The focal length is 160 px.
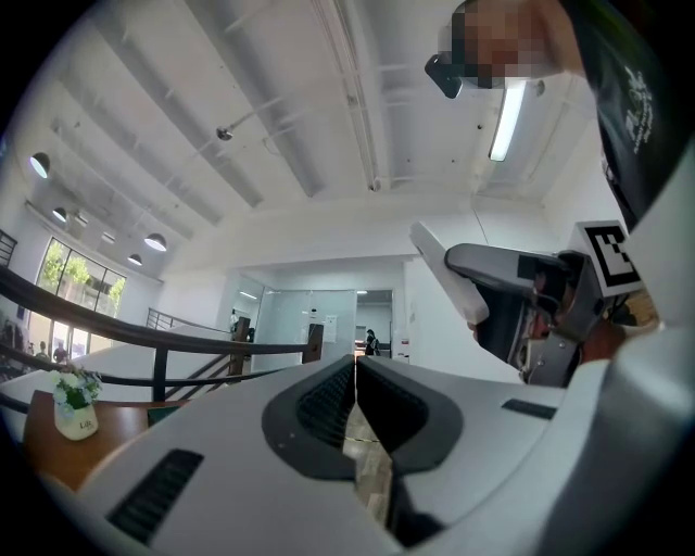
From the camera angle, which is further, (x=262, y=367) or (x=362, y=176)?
(x=262, y=367)

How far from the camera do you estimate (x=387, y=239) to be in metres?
2.153

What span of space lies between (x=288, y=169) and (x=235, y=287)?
2.730 metres

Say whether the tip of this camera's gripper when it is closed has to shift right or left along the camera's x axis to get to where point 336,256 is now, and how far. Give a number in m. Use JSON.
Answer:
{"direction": "left", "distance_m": 0.197}

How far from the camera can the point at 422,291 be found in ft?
6.288

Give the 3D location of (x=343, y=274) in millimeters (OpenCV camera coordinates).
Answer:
(-161, -69, 4253)

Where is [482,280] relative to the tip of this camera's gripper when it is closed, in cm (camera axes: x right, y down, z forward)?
(10.2, -5.0, 0.5)

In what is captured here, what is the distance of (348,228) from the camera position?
7.804 feet

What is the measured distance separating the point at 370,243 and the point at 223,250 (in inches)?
125.93

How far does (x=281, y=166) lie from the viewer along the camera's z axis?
7.328 feet

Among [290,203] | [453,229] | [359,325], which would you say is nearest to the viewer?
[453,229]

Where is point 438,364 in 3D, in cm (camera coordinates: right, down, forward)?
(99.7, 99.2, 159.7)

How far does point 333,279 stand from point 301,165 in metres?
2.730

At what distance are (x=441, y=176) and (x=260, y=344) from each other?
318.7 centimetres

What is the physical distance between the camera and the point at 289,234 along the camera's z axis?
8.703 ft

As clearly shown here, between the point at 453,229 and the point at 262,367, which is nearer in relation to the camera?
the point at 453,229

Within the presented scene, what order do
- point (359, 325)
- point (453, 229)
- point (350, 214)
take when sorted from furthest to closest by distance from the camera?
1. point (359, 325)
2. point (350, 214)
3. point (453, 229)

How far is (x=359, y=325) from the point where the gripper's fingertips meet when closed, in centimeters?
541.8

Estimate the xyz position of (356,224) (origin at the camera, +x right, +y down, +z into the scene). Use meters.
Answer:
(0.102, -0.785, 2.375)

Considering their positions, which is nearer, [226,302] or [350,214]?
[350,214]

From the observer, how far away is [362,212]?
2.450 meters

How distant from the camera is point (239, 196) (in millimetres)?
2935

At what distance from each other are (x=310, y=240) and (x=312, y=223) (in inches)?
14.30

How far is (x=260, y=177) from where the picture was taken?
2.600 m

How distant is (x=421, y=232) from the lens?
0.171 meters

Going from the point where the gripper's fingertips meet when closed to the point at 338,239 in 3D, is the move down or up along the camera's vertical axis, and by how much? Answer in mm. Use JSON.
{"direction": "up", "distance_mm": 598}

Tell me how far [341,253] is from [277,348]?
143.5cm
